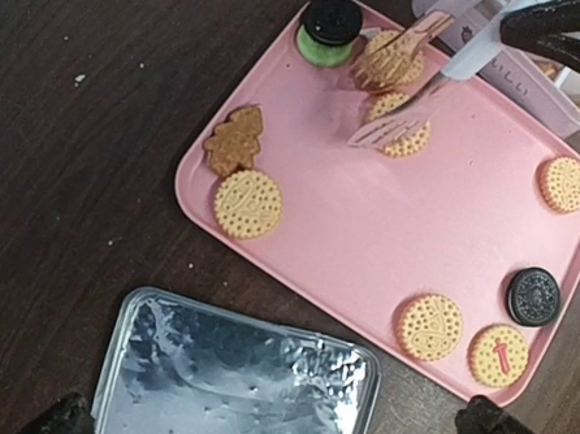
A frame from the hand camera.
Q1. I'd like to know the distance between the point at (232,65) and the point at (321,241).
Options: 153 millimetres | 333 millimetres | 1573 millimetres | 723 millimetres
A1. 153 millimetres

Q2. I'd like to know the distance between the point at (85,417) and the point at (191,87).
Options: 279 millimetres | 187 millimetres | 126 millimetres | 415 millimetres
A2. 279 millimetres

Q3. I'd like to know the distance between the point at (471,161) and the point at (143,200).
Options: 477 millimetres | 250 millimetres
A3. 250 millimetres

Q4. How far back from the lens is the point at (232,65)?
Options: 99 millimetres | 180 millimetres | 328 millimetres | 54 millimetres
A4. 328 millimetres

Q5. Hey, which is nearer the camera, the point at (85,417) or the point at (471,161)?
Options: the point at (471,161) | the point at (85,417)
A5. the point at (85,417)

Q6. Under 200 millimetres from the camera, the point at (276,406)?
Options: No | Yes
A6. No

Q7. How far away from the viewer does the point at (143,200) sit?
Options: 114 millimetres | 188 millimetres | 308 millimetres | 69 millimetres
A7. 308 millimetres

